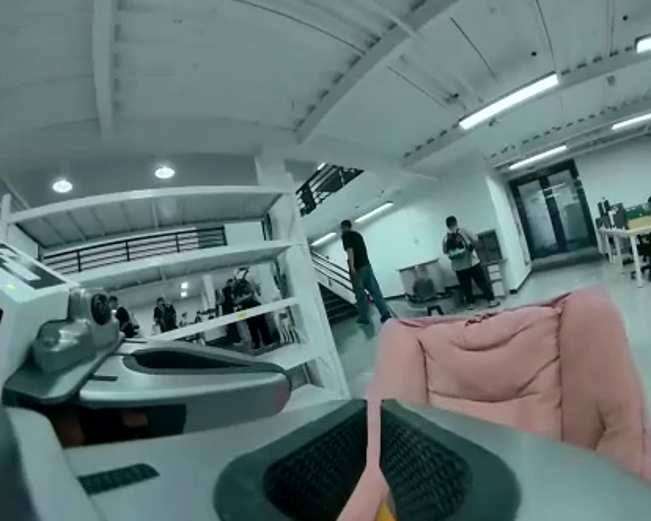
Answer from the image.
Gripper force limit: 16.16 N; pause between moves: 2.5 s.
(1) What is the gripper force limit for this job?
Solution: 16.16 N
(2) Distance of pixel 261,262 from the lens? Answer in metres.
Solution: about 2.2 metres
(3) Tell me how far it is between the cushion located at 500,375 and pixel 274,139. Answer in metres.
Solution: about 2.8 metres
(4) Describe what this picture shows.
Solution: A wide-angle view of a large indoor workspace with a pink padded chair-like item and gray and black equipment in front, white shelving on the left, and several people standing or walking in the background.
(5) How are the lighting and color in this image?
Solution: The room is lit by ceiling lights, and the image has a muted greenish tint.
